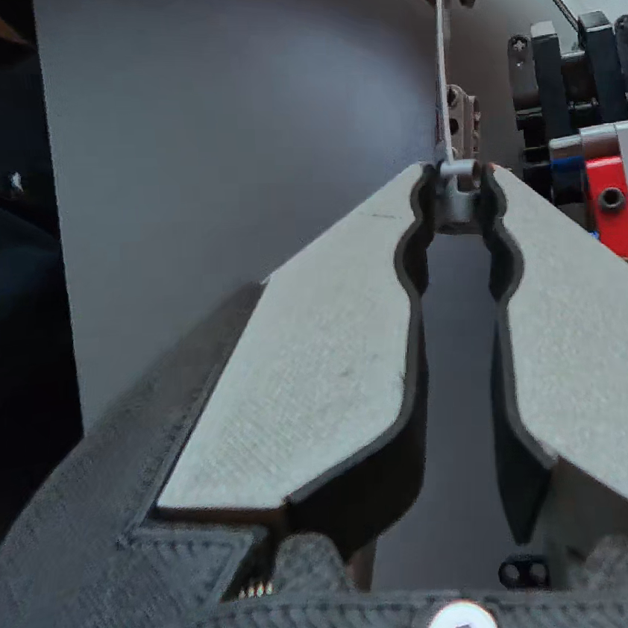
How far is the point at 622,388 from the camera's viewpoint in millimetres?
73

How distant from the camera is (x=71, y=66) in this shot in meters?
0.342

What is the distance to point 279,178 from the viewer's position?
27.1cm

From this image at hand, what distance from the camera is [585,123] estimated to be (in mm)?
159

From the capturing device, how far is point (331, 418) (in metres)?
0.078

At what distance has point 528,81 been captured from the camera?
16.5 centimetres

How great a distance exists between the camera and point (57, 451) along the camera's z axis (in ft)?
1.383

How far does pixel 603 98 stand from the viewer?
0.153m

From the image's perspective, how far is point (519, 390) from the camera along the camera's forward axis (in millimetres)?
75
